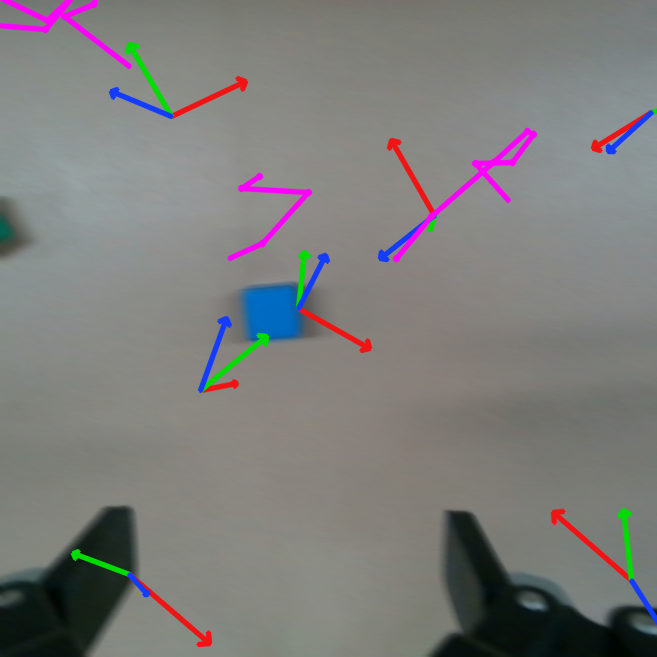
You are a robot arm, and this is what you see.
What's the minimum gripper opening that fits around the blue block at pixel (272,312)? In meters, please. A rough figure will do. Roughly 0.05 m
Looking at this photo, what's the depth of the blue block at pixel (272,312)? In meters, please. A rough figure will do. Roughly 0.50 m
